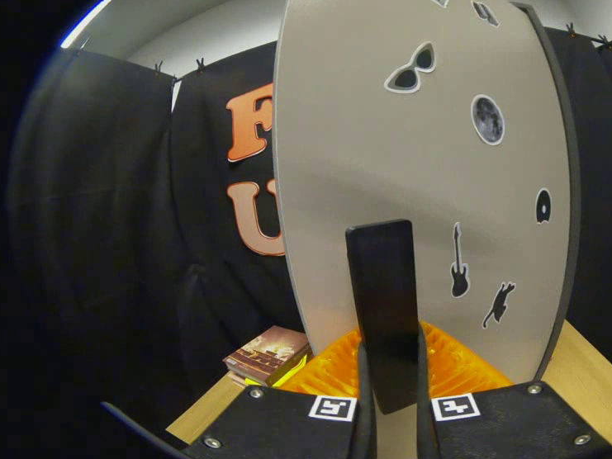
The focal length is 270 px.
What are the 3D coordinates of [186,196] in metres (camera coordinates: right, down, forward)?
(-0.486, -0.136, 0.993)

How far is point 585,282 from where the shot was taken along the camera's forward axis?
1.837ft

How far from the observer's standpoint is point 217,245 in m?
0.995

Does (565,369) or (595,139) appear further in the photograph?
(595,139)

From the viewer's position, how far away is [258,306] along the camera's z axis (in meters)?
0.988

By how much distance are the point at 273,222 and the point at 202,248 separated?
352 mm

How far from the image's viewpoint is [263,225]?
89.4cm

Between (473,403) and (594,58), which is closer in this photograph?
(473,403)

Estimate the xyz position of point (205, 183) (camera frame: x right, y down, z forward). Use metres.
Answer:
(-0.392, -0.183, 0.964)

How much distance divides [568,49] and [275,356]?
4.899 feet

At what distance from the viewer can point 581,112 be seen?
44.4 centimetres

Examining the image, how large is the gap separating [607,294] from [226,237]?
1496mm

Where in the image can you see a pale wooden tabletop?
(593, 386)

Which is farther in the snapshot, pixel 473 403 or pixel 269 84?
pixel 269 84

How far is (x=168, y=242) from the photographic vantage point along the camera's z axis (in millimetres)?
969

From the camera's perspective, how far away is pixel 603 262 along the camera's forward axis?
1.677ft

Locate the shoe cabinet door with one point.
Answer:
(374, 146)

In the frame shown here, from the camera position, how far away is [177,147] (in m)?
0.995

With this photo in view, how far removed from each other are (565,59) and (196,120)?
4.631ft
